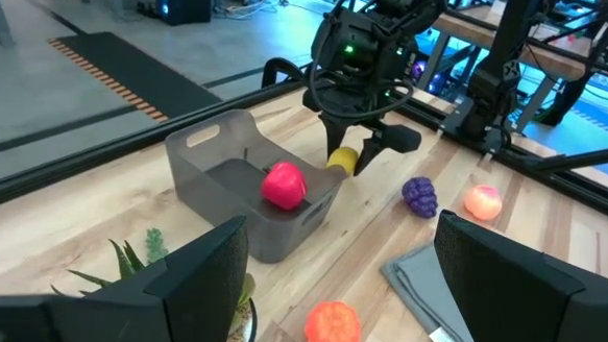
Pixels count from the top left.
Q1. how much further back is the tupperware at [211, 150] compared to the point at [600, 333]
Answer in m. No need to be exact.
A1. 0.4 metres

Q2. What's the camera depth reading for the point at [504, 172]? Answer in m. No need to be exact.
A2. 0.6 metres

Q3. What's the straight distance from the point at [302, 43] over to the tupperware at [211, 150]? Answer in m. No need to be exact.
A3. 3.7 metres

